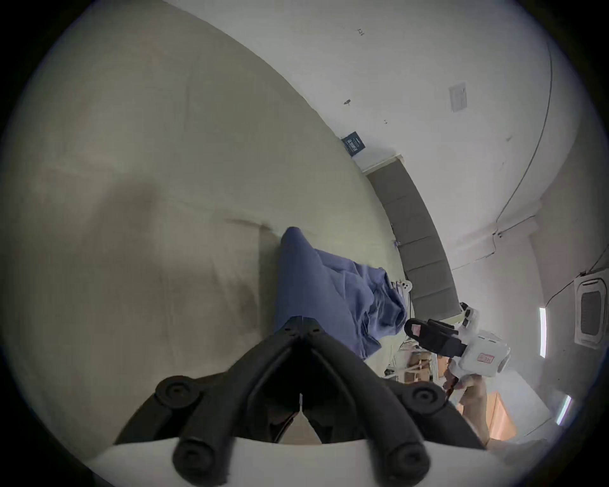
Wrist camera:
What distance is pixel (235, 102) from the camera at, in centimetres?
20.8cm

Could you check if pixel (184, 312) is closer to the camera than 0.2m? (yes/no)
yes

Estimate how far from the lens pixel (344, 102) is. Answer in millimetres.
806mm

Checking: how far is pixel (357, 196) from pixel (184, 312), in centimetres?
65.0cm

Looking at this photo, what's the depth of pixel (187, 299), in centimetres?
9.5cm

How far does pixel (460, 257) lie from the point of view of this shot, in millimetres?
3758mm

